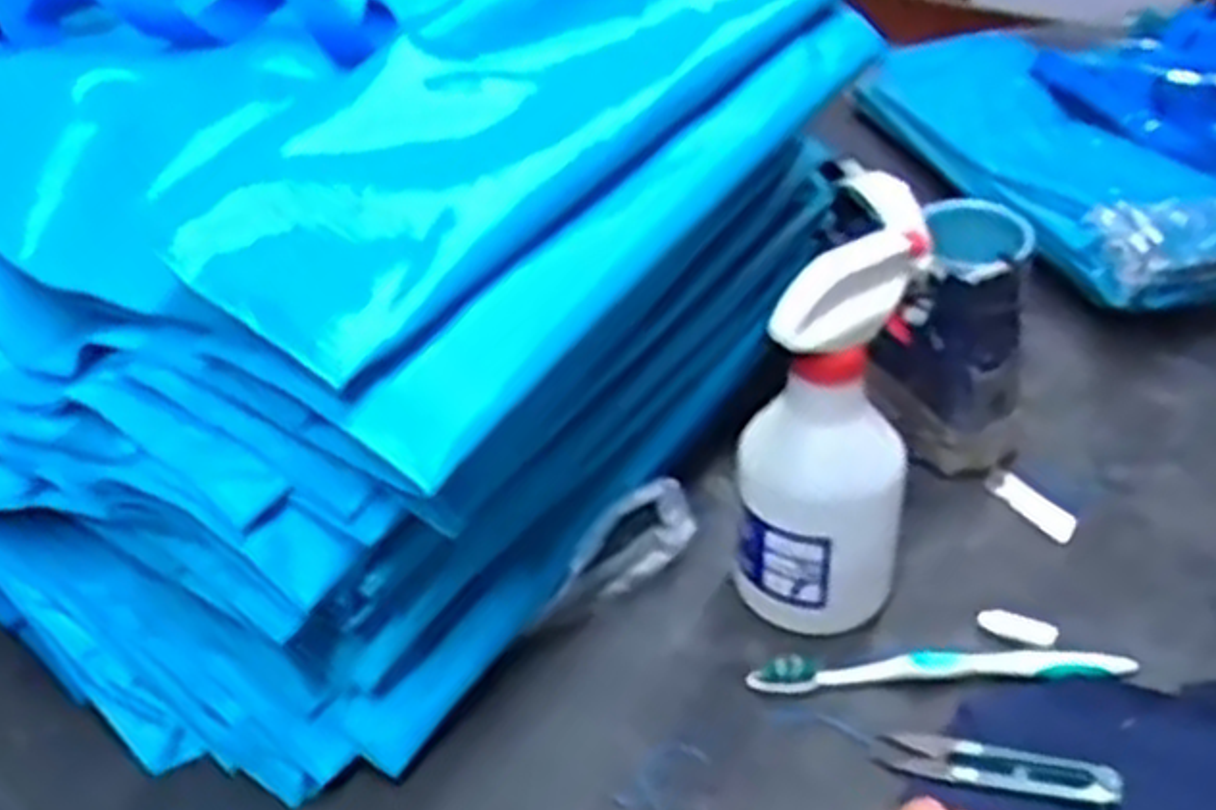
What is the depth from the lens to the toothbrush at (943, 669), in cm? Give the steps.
Opposite edges: (745, 679), (1128, 659)
True span parallel to the image plane ≈ 17.9 cm
Span in pixels = sqrt((1128 - 745)^2 + (679 - 659)^2) = 384 px
Focal length ≈ 1320 px
Distance from the camera = focal length * true span / span in pixels = 1320 * 17.9 / 384 = 61.5 cm
